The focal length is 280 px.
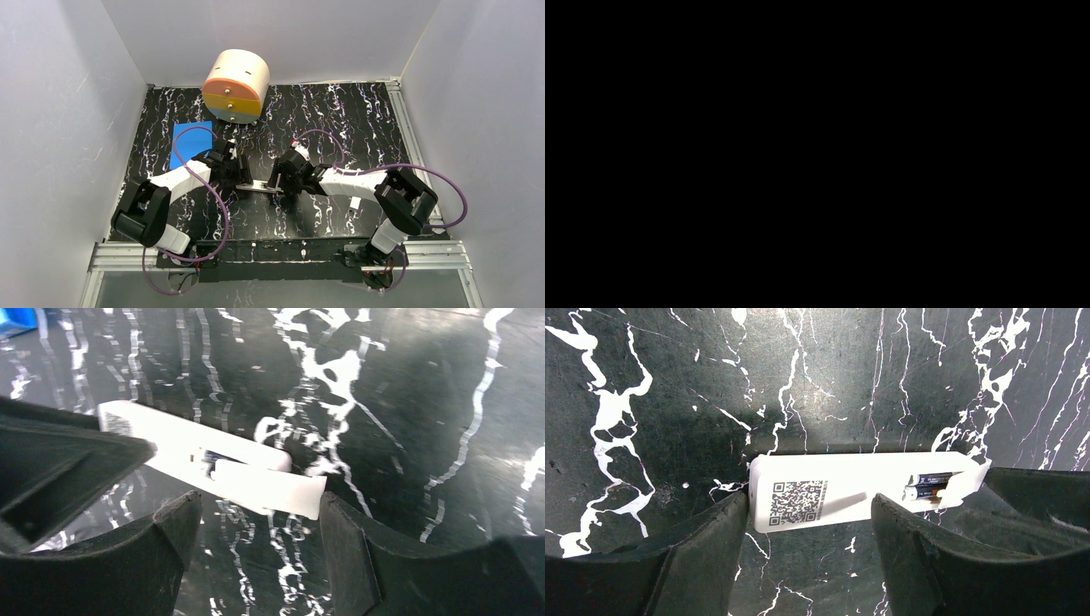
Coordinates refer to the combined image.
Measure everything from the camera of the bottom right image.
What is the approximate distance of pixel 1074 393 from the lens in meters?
0.222

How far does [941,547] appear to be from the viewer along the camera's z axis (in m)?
0.074

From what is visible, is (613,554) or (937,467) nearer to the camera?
(613,554)

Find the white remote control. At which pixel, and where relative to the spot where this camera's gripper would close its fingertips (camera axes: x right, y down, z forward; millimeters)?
[847, 491], offset (21, -3, -3)

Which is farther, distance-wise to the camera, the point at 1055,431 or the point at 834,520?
the point at 1055,431

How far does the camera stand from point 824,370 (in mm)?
134

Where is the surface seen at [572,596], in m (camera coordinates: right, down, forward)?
(-0.040, 0.022, 0.046)

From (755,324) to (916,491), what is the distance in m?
0.126

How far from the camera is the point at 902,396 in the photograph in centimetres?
15.9

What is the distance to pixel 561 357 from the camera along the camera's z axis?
0.096 m

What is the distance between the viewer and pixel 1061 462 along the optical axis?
0.879 ft

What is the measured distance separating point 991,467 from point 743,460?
201mm

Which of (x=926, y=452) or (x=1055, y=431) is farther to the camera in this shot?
(x=1055, y=431)

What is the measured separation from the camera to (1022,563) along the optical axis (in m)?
0.043

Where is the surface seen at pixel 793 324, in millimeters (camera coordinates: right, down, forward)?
(-8, -61, 120)

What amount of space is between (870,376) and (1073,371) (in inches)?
7.10

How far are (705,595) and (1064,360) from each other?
0.272 meters

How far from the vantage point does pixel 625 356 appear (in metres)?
0.103
